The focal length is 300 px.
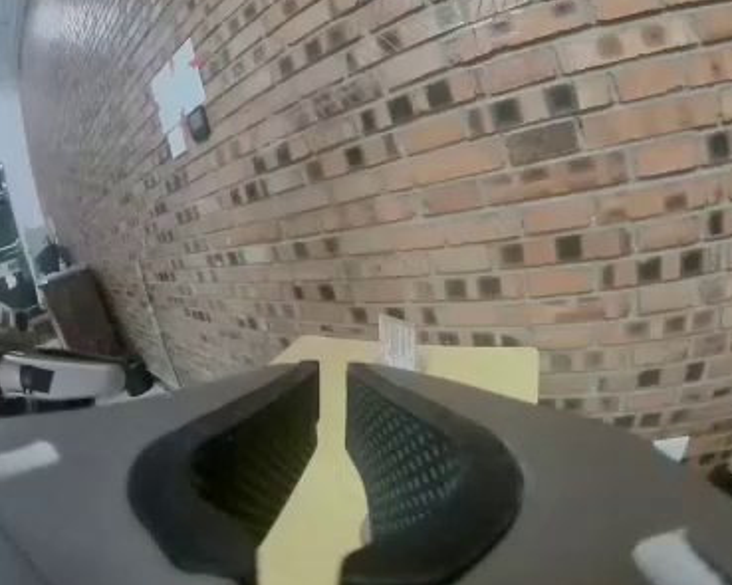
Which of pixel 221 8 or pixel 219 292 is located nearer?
pixel 221 8

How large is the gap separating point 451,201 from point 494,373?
13.03 inches

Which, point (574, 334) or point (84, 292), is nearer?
point (574, 334)

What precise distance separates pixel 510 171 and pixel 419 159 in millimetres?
162

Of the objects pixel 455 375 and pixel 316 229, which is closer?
pixel 455 375

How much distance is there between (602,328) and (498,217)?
0.956 feet

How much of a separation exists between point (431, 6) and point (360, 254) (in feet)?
1.678

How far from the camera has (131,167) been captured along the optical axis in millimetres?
1005

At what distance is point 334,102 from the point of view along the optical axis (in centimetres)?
51.4

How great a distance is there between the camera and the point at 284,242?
2.486ft

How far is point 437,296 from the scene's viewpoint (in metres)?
0.629

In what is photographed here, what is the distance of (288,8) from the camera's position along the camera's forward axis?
0.439 m

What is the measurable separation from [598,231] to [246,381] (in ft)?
1.812

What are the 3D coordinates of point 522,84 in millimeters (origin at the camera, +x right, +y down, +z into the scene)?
(258, -309, 371)

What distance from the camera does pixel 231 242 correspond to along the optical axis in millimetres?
867

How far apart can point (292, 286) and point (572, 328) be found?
665mm

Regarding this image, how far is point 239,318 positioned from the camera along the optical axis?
103.8cm

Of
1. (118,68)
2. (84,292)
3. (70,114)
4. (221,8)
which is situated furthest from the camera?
(84,292)

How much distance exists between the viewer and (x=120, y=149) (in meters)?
1.007

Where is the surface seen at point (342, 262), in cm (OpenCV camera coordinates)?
(-5.5, -6.8, 69.9)

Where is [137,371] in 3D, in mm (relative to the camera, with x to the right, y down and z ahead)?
(-1787, 731, 2060)

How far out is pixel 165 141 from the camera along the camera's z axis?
0.815 metres

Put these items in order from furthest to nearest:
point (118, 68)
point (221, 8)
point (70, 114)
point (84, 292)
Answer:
point (84, 292), point (70, 114), point (118, 68), point (221, 8)
